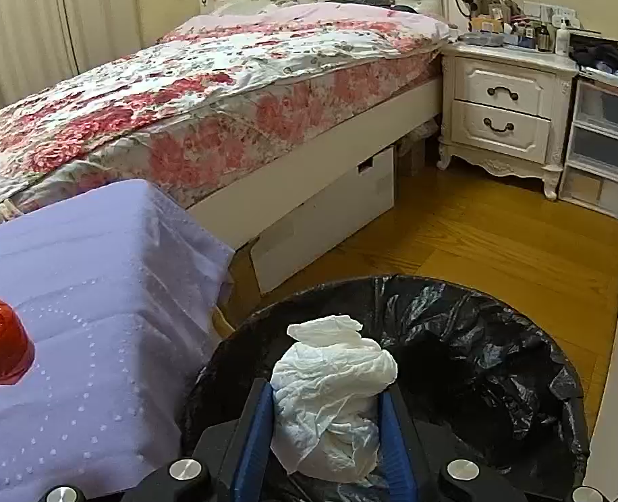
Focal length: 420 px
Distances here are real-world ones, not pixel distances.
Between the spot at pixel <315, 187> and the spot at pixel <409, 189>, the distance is 24.2 in.
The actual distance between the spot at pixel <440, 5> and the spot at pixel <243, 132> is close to 56.4 in.
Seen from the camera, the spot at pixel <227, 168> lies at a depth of 35.1 in.
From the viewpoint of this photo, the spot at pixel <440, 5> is 66.0 in away.
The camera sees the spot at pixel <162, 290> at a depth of 12.0 in.
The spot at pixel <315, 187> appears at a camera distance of 46.1 in.
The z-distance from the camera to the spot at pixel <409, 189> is 64.7 in.
